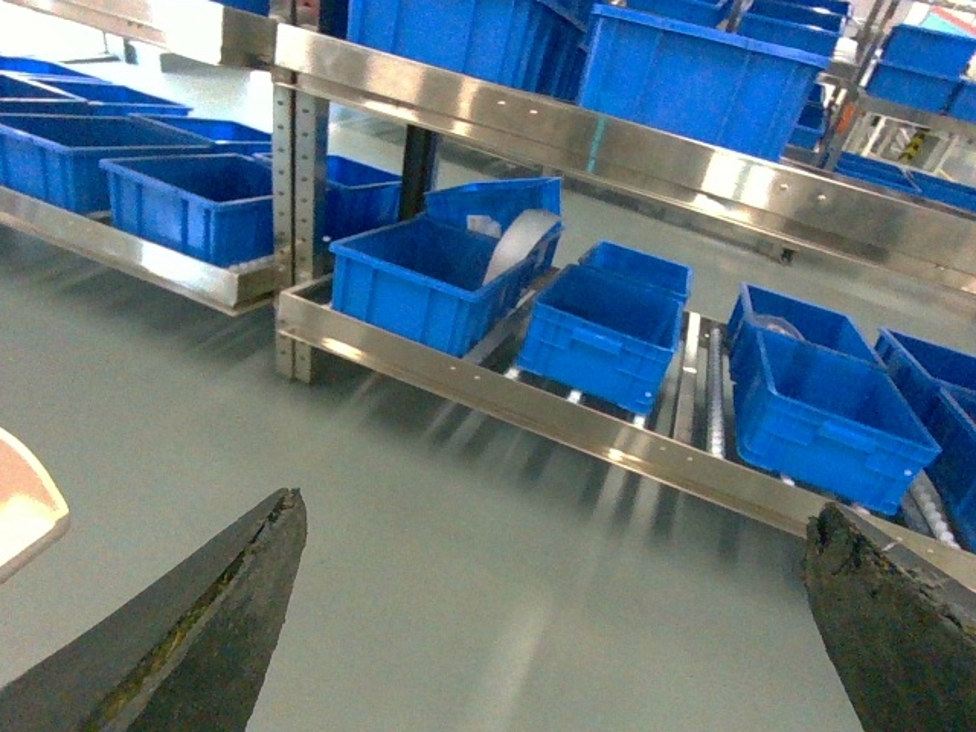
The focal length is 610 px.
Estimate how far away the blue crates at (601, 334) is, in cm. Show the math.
Real span ≈ 30.2 cm
Edge pixels: (534, 307), (670, 362)
Apparent span = √((670 - 534)² + (362 - 307)²) = 147 px
Depth = focal length × real span / apparent span = 610 × 30.2 / 147 = 125.3 cm
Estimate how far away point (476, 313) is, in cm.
130.3
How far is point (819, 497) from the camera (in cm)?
115.3
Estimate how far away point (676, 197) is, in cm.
97.3
